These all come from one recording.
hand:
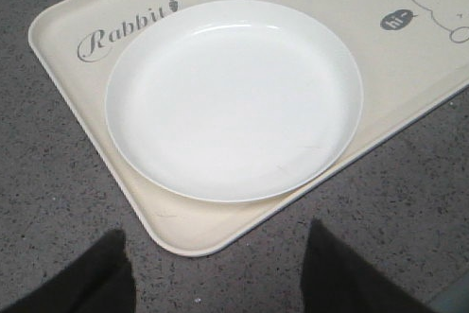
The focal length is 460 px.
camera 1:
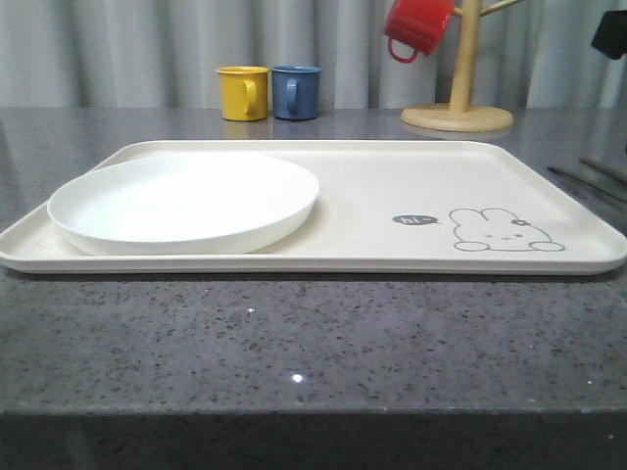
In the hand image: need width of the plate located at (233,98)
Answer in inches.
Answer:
About 7.2 inches
